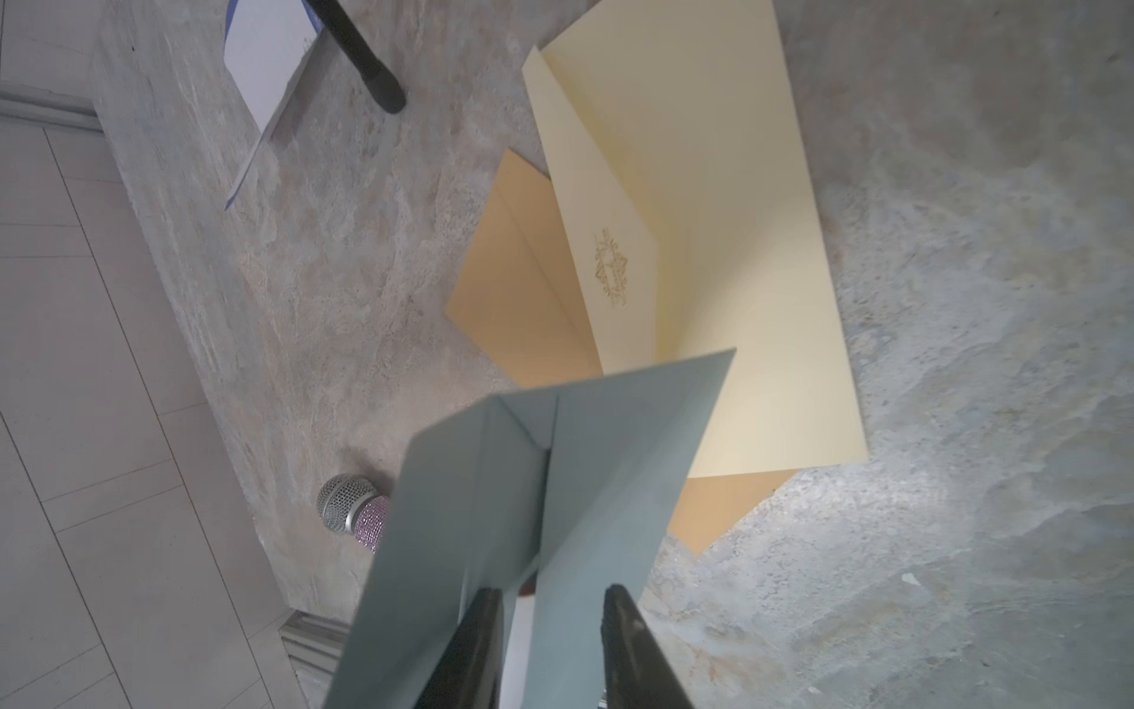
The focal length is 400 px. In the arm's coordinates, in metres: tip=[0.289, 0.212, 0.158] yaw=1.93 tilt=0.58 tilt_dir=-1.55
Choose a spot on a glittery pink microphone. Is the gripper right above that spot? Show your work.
Glittery pink microphone: pixel (352, 506)
Spot straight below the gripper: (693, 410)
Gap right in the image: about -0.267 m
Gap up in the image: about -0.126 m
Image right, in the arm's axes = (cos(yaw), sin(yaw)) = (cos(1.93), sin(1.93)) = (-0.352, 0.936)
Image up, in the arm's axes = (-sin(yaw), cos(yaw)) = (-0.936, -0.352)
Move = gap right * image right + gap up * image up = -0.267 * (-0.352, 0.936) + (-0.126) * (-0.936, -0.352) = (0.212, -0.206) m
Goal = tip + move = (0.289, 0.212) + (0.212, -0.206) = (0.501, 0.006) m
Distance to move = sqrt(0.212^2 + (-0.206)^2) = 0.296 m
Lined up (within 0.02 m)? 0.296 >= 0.02, so no
